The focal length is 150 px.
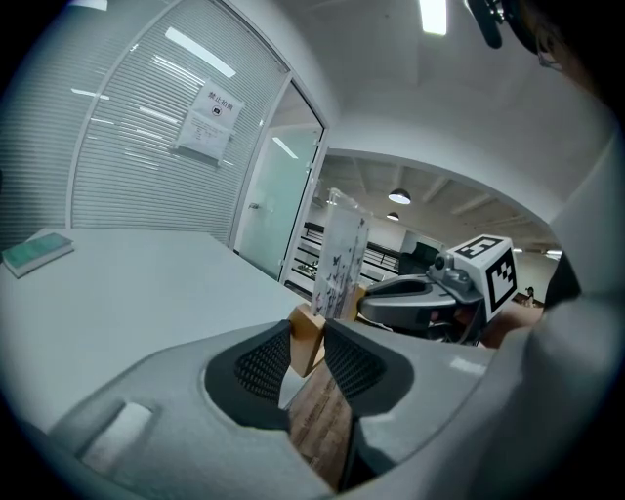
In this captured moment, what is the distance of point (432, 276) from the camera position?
169 millimetres

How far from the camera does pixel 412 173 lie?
11.668 ft

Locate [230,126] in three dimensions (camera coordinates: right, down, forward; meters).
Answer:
(-0.552, -0.849, 0.774)

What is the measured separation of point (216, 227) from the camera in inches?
39.78

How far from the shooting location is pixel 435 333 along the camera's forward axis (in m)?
0.129

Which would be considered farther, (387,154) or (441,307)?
(387,154)

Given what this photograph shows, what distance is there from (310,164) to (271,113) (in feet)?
3.066

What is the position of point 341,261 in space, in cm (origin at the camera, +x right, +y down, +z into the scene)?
(2.5, 1.0, 11.8)

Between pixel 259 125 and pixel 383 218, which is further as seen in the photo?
pixel 383 218

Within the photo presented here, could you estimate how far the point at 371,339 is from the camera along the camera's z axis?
74 millimetres

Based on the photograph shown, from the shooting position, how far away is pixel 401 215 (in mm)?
5122

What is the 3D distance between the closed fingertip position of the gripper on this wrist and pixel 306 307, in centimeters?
1.4

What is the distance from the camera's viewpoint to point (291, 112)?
1572 mm

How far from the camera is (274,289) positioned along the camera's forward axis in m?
0.520

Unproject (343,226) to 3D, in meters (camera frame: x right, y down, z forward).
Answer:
(0.025, -0.018, 0.112)

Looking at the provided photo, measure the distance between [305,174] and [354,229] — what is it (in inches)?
80.32

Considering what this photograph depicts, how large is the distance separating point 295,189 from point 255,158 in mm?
946

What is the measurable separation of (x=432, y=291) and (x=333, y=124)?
2505 millimetres

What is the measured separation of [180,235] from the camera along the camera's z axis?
0.656 metres

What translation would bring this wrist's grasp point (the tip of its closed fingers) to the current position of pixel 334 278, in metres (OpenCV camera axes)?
(0.011, -0.029, 0.007)

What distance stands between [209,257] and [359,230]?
65.9 cm

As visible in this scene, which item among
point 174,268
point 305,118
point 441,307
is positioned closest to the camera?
point 441,307

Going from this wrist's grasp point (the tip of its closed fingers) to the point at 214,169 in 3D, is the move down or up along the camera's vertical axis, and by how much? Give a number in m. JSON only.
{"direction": "up", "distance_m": 0.597}

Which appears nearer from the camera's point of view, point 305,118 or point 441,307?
point 441,307

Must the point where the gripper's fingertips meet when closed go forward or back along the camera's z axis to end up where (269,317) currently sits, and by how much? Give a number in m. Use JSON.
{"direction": "forward", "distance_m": 0.258}

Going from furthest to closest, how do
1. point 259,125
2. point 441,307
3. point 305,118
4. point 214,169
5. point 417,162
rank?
point 305,118 > point 417,162 > point 259,125 > point 214,169 > point 441,307

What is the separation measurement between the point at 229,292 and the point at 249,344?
0.405 meters
